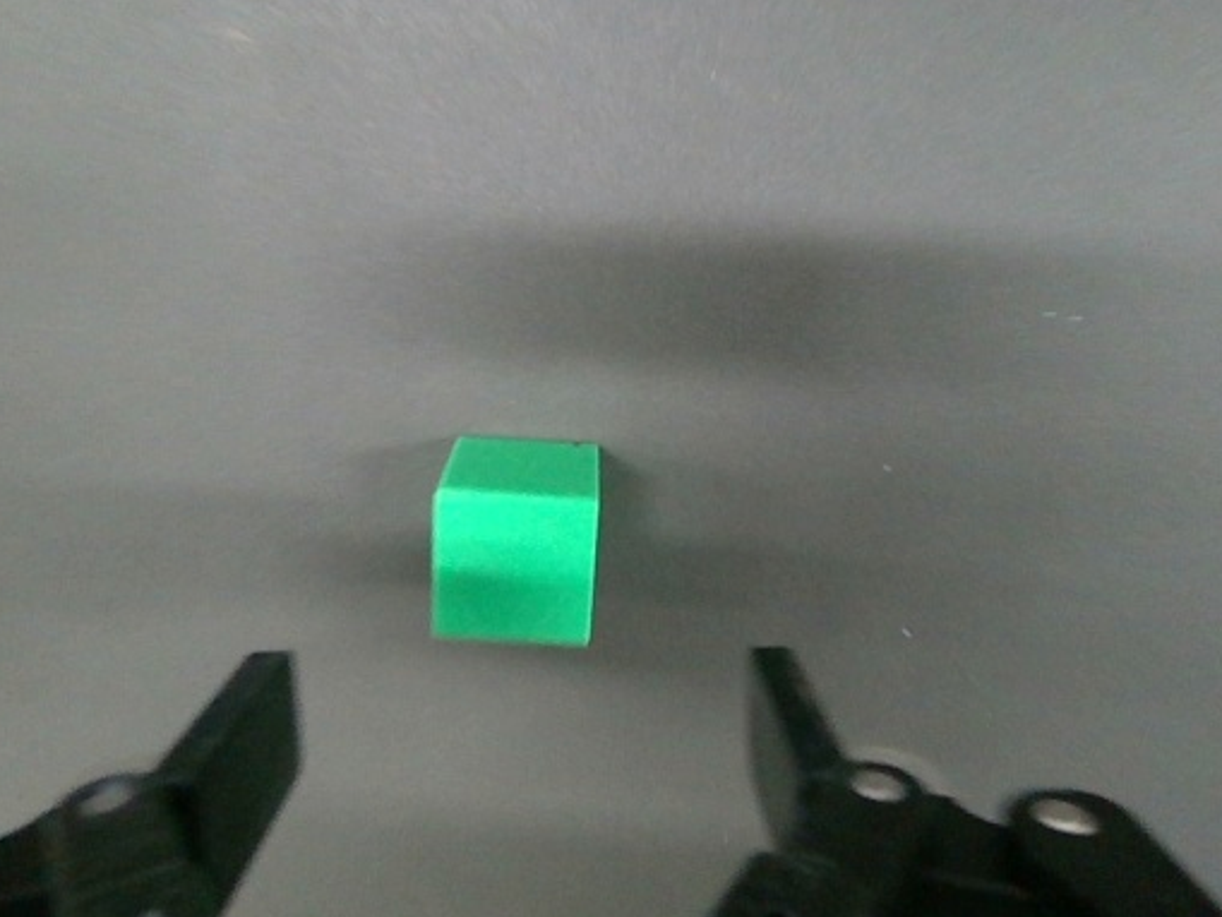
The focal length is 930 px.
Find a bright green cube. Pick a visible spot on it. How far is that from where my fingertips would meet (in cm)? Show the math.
Where the fingertips would meet: at (525, 724), depth ≈ 16.4 cm
Bright green cube: at (514, 507), depth ≈ 18.9 cm
Forward = object depth - fingertip depth = 18.9 - 16.4 = 2.5 cm
Right of the fingertips ≈ -0.4 cm
Down from the fingertips ≈ -3.5 cm
Distance = √(forward² + right² + down²) = √(2.5² + (-0.4)² + (-3.5)²) = 4.3 cm
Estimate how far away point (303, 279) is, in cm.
21.5
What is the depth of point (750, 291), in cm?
21.4
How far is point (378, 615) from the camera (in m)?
0.24
